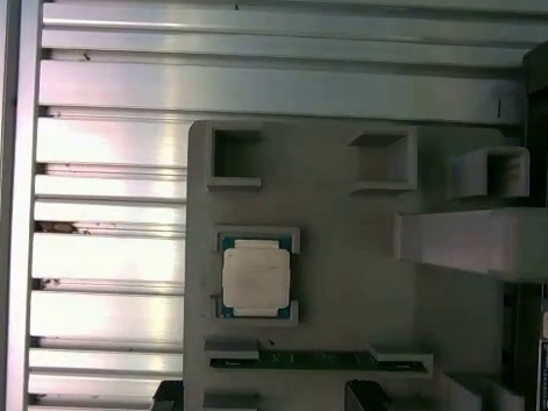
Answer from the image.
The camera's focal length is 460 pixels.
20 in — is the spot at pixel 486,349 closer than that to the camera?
yep
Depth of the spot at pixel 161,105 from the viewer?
approx. 315 mm
